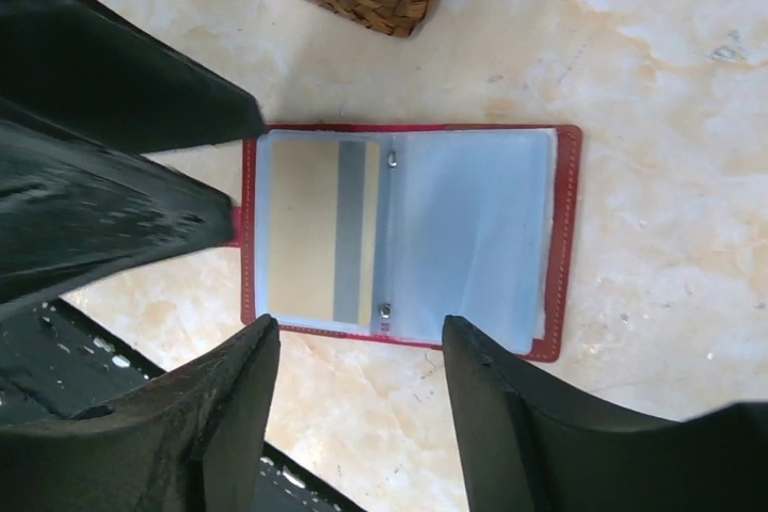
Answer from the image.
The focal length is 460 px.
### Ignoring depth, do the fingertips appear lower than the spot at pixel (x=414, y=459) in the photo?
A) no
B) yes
A

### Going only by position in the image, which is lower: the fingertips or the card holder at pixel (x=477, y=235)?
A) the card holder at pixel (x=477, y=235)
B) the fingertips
B

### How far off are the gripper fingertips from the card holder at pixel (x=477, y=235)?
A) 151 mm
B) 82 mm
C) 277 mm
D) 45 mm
B

